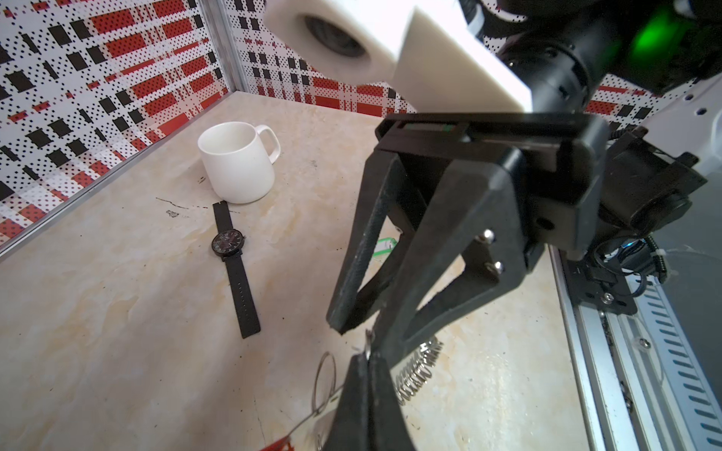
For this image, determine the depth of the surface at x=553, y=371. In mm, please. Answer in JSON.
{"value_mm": 267}
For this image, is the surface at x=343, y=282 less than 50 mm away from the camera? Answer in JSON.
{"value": false}
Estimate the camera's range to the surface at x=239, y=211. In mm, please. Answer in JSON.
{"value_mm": 404}
